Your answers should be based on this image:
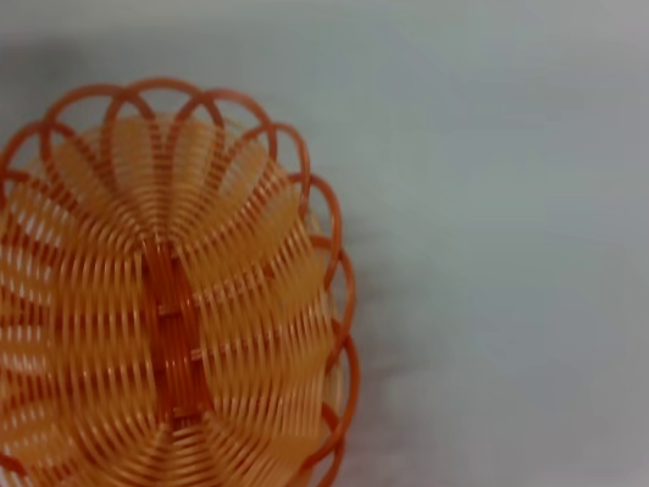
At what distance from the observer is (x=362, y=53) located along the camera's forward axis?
358 mm

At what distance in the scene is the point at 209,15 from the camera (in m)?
0.368

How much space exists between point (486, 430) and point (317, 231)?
3.55 inches

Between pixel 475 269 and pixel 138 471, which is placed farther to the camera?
pixel 475 269

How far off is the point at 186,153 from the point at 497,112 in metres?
0.144

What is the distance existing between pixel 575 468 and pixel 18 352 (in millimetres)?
188

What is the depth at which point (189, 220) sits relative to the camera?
289 millimetres

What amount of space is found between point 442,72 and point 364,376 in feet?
0.529

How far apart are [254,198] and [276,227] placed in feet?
0.055

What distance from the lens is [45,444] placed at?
8.96 inches

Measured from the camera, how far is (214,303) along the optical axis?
269mm

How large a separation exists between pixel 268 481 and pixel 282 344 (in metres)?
0.049

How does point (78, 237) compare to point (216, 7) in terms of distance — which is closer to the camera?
point (78, 237)

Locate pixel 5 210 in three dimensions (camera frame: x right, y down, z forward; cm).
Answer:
(-11.0, -1.1, 25.7)

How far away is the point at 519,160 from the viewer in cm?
32.5

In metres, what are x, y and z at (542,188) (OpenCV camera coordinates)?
(0.093, -0.023, 0.317)

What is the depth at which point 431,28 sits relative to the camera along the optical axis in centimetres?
37.0

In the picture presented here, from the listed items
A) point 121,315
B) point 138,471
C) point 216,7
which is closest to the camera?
point 138,471

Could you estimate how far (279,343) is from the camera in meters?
0.255

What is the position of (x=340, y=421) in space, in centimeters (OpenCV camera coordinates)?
(0.5, 5.2, 21.4)

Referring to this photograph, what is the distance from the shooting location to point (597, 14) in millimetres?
380

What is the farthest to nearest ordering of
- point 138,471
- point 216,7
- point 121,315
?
point 216,7 > point 121,315 > point 138,471

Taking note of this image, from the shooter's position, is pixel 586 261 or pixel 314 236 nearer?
pixel 314 236
